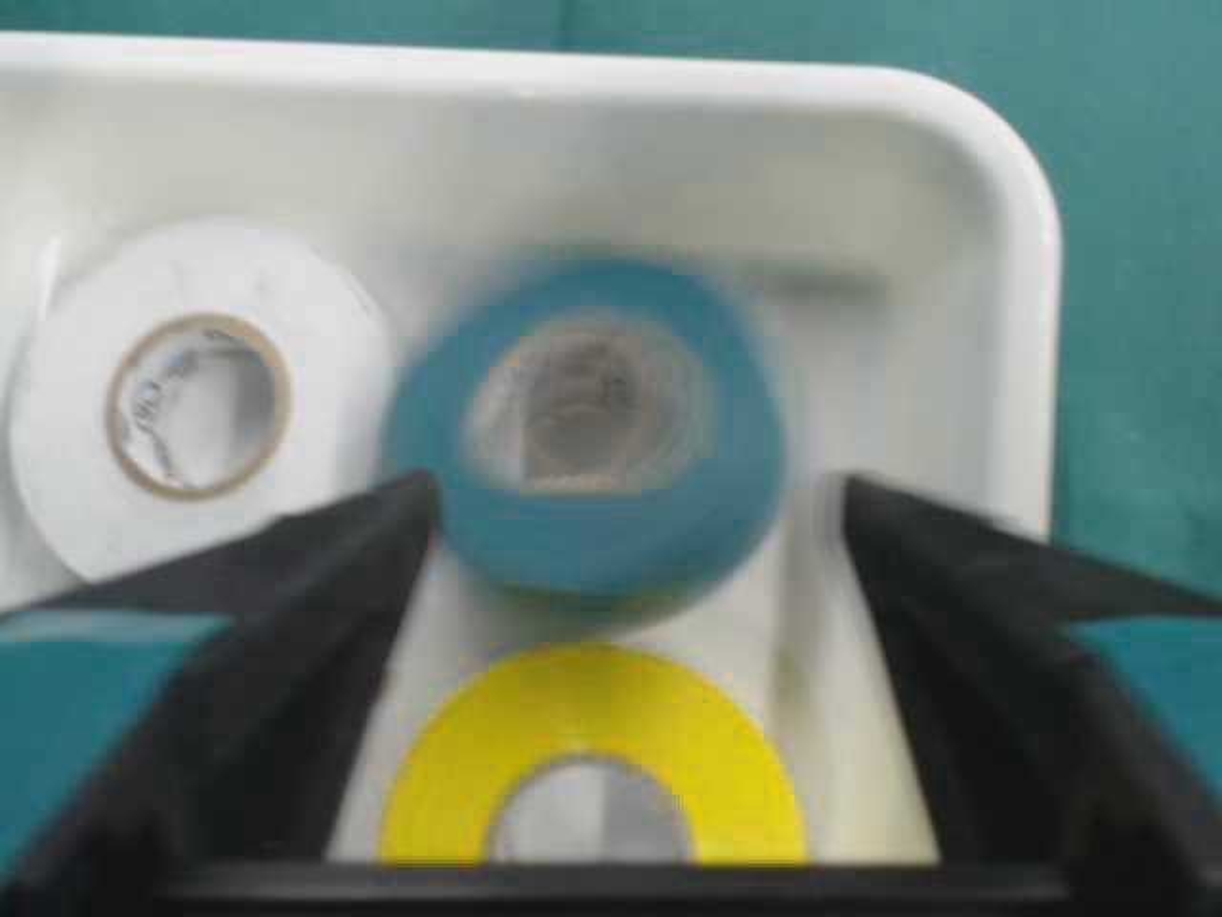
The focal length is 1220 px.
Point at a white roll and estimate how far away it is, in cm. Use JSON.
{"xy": [285, 287], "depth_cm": 22.4}
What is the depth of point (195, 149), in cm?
22.4
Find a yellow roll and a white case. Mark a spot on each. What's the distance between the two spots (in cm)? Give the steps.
Yellow roll: pixel (590, 696), depth ≈ 20.7 cm
White case: pixel (575, 77), depth ≈ 19.8 cm
Difference across the image ≈ 10.3 cm
Depth difference = 20.7 - 19.8 = 0.9 cm
Straight-line distance = sqrt(difference across the image^2 + depth difference^2) = sqrt(10.3^2 + 0.9^2) = 10.3 cm
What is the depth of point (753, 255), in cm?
23.1
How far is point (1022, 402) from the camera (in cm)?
19.1
